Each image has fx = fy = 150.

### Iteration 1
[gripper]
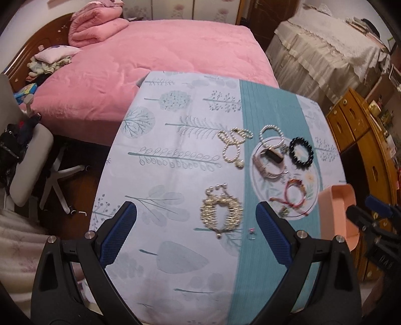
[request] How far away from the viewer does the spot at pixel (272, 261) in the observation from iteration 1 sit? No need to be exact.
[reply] 217 mm
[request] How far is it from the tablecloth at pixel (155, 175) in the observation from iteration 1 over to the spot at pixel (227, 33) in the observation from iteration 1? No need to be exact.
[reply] 1489 mm

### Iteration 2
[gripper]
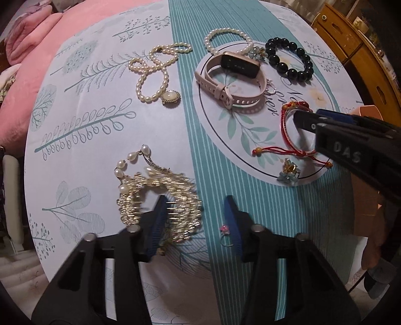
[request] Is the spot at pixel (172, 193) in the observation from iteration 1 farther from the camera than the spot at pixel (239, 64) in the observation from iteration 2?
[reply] yes
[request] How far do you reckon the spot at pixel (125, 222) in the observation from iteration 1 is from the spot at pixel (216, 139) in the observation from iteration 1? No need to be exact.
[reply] 274 mm

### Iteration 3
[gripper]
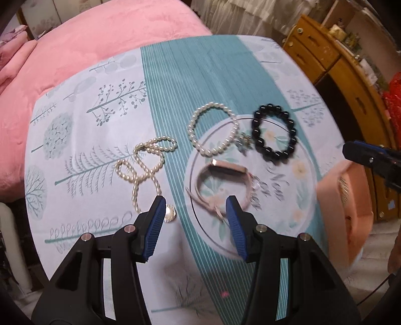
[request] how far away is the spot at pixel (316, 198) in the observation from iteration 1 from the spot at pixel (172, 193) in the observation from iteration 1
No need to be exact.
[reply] 335 mm

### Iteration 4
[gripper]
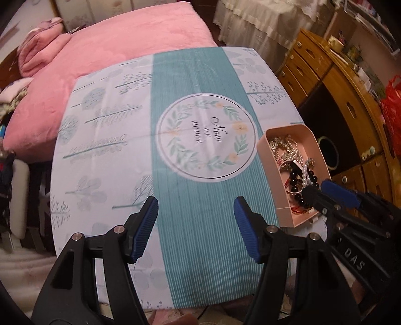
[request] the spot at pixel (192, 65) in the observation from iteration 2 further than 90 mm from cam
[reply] yes
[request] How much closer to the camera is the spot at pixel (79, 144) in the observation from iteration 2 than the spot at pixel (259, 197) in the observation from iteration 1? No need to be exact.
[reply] 138 mm
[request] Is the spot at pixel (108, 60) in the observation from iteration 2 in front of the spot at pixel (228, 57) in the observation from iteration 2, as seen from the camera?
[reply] no
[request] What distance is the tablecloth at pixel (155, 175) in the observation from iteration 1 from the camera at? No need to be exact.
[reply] 287 mm
